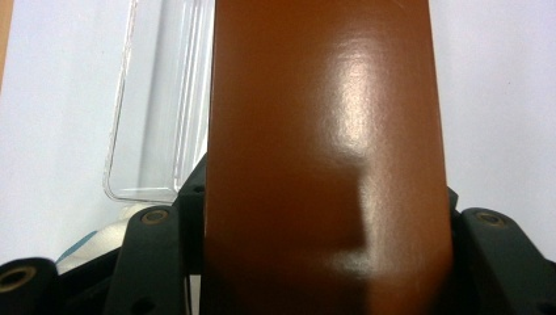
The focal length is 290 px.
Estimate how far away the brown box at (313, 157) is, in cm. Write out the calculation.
Real span ≈ 5.9 cm
Edge pixels: (209, 157), (443, 157)
Span in the image = 443 - 209 = 234 px
Depth = focal length × real span / span in the image = 290 × 5.9 / 234 = 7.3 cm
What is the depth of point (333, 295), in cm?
6.7
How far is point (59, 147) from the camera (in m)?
0.258
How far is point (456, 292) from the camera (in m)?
0.068
